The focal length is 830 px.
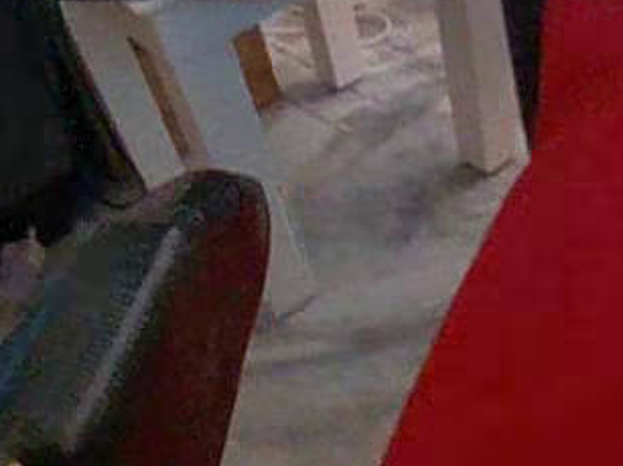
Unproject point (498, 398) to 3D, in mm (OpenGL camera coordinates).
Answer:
(67, -59, -292)

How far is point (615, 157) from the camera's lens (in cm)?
27.1

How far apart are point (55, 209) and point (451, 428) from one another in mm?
710

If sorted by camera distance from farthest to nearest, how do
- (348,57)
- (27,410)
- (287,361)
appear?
(348,57), (287,361), (27,410)

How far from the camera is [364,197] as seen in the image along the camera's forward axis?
2.893ft

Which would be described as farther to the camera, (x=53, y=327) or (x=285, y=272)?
(x=285, y=272)

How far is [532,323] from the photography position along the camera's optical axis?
0.288 metres

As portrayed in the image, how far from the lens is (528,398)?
0.281m

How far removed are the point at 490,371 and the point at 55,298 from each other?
0.248 metres

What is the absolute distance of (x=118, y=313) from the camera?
0.069m

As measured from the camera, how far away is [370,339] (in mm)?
748

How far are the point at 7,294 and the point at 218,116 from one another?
35.6 centimetres

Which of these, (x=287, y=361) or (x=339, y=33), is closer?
(x=287, y=361)

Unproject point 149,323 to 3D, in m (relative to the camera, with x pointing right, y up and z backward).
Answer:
(-0.013, -0.007, -0.069)

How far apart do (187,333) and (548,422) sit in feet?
0.726

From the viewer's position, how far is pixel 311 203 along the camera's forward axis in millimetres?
897

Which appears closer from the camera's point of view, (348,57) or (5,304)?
(5,304)

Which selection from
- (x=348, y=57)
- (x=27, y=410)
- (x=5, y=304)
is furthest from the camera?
(x=348, y=57)

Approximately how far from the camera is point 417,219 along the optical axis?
84.1cm

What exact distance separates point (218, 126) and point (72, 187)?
0.334 m

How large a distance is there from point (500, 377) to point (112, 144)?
0.700 meters

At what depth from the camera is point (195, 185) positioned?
9.0 cm

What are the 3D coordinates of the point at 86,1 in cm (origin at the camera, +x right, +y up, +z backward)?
(-15.7, 16.5, -59.2)
